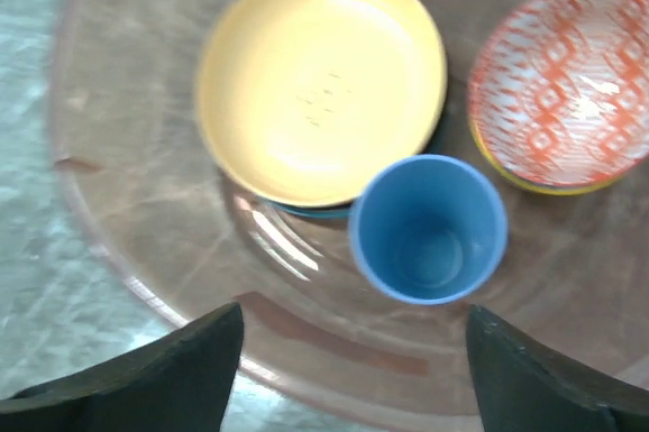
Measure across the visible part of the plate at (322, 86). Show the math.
Real span ≈ 19.7 cm
Edge pixels: (195, 100), (442, 100)
Span in pixels = 442 − 195 = 247 px
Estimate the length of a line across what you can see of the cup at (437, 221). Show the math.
Real span ≈ 8.8 cm
Edge pixels: (374, 285), (483, 176)
Span in pixels = √((483 − 374)² + (285 − 176)²) = 154 px
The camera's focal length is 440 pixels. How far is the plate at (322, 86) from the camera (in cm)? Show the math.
Depth = focal length × real span ÷ span in pixels = 440 × 19.7 ÷ 247 = 35.1 cm
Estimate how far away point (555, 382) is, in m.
0.084
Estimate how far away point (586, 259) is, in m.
0.365
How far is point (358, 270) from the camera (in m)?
0.390
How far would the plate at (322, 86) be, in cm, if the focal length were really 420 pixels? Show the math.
Depth = focal length × real span ÷ span in pixels = 420 × 19.7 ÷ 247 = 33.5 cm
